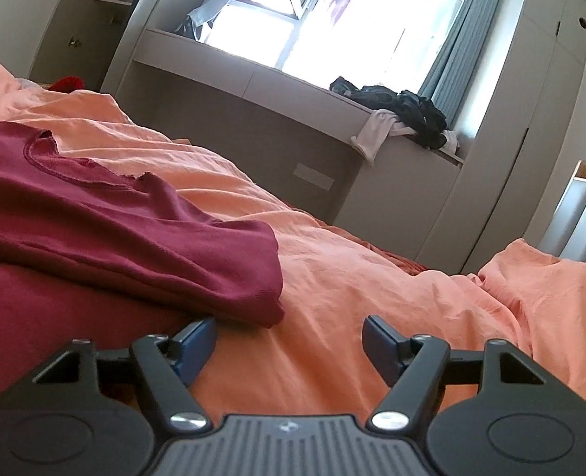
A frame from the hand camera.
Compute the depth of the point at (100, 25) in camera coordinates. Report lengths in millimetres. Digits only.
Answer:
1731
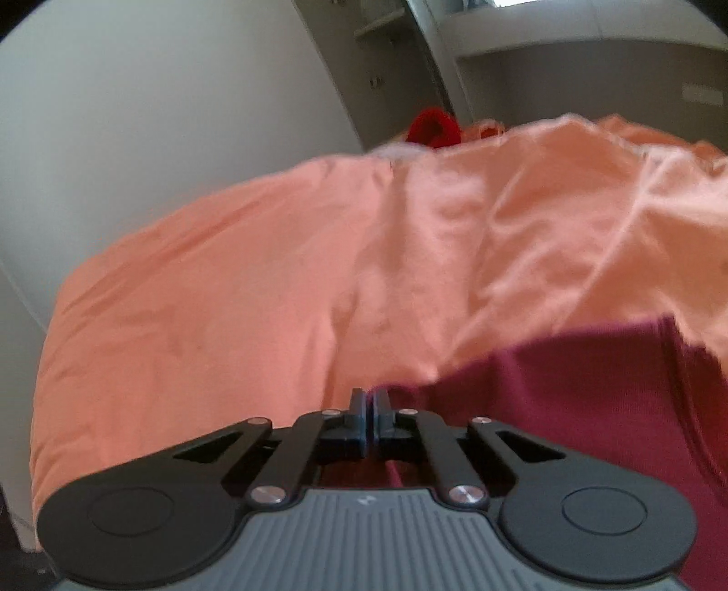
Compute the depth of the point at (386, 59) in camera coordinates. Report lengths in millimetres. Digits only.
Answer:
1560
